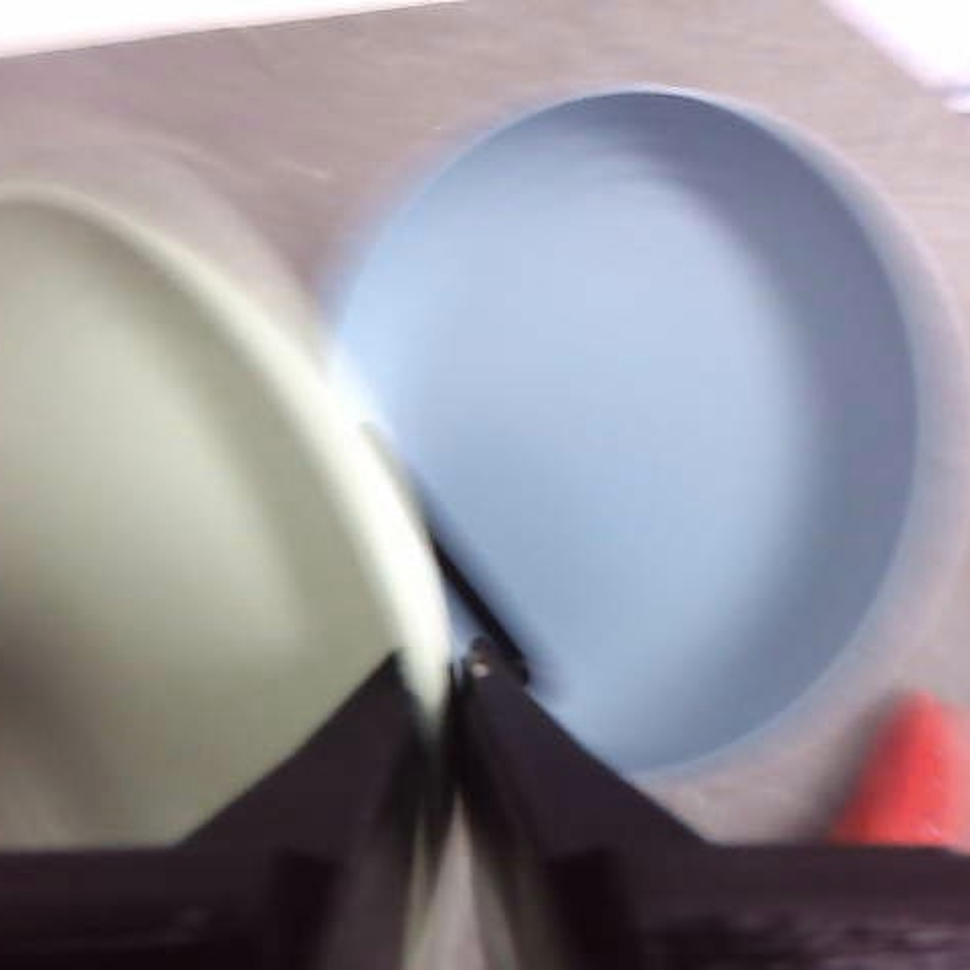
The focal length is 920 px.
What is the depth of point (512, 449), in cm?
29.7
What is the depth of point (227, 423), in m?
0.14
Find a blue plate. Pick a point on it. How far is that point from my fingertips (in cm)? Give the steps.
Where the fingertips would meet: pixel (438, 671), depth ≈ 13.3 cm
Blue plate: pixel (667, 405), depth ≈ 26.8 cm
Forward = object depth - fingertip depth = 26.8 - 13.3 = 13.5 cm
Right of the fingertips ≈ 6.7 cm
Down from the fingertips ≈ -5.1 cm
Straight-line distance = sqrt(forward^2 + right^2 + down^2) = sqrt(13.5^2 + 6.7^2 + (-5.1)^2) = 15.9 cm
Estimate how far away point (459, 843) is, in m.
0.12
